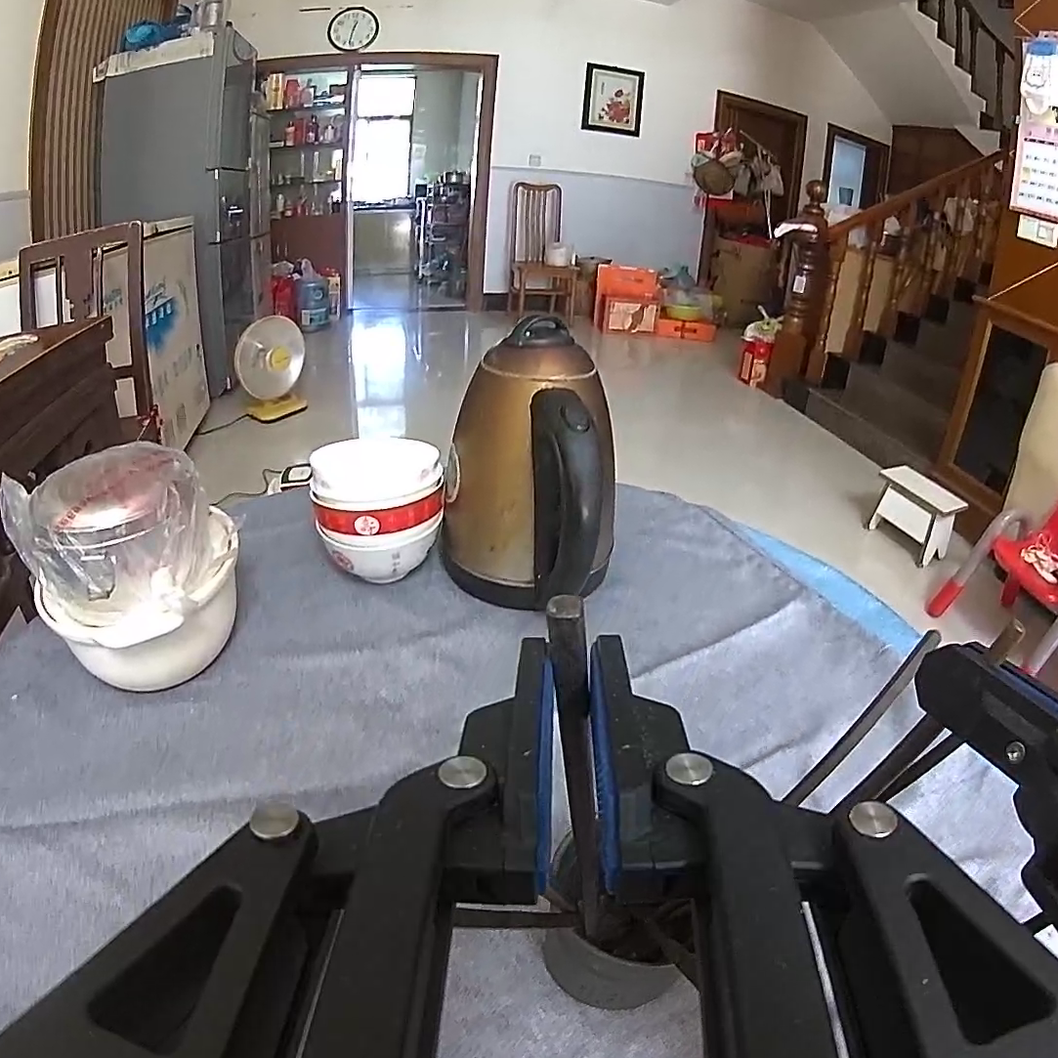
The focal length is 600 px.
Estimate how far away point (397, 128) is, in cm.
382.5
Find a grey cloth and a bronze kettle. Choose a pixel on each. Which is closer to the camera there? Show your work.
Grey cloth: pixel (92, 793), depth ≈ 27.2 cm
Bronze kettle: pixel (531, 458), depth ≈ 44.6 cm
Depths: 27.2 < 44.6
Closer: grey cloth
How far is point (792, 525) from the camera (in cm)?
188.1
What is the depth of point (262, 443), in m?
2.121
